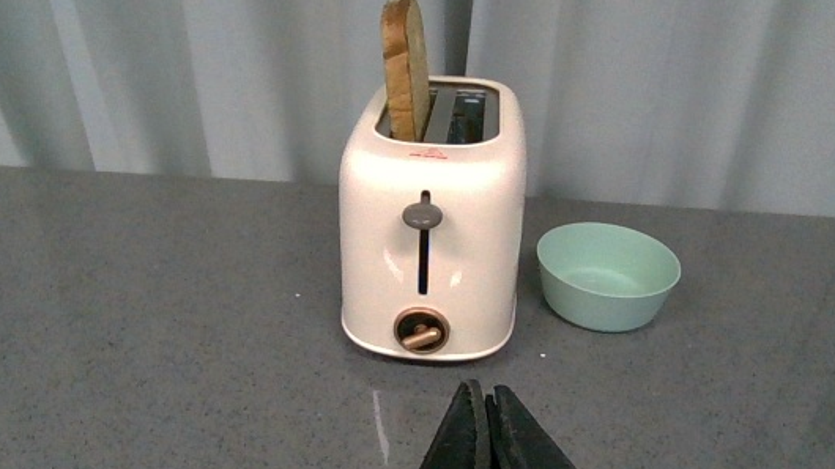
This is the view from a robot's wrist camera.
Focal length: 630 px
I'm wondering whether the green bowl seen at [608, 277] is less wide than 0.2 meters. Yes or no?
yes
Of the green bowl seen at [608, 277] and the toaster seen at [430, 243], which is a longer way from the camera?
My answer is the green bowl.
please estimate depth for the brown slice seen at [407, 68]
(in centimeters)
I'd estimate 43.3 centimeters.
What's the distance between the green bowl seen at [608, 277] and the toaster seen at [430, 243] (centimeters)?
Looks like 24.8 centimeters.
